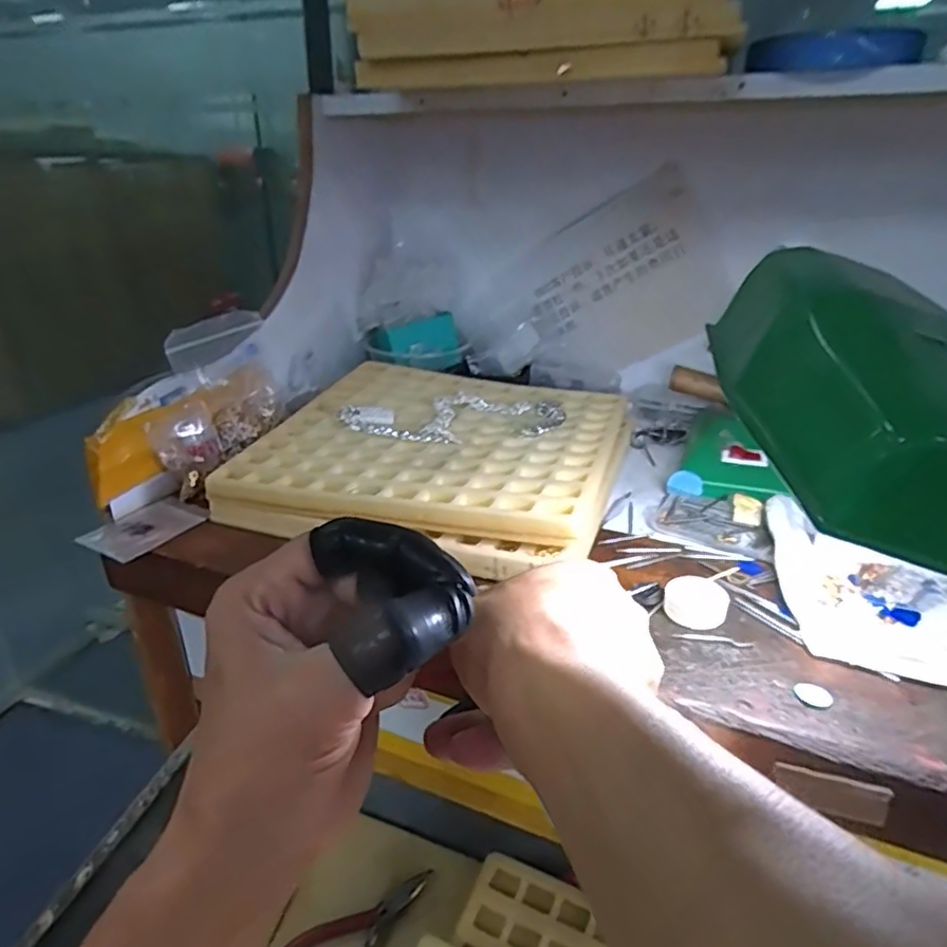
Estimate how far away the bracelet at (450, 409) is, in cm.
53.2
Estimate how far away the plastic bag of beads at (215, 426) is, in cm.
51.0
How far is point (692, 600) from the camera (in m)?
0.354
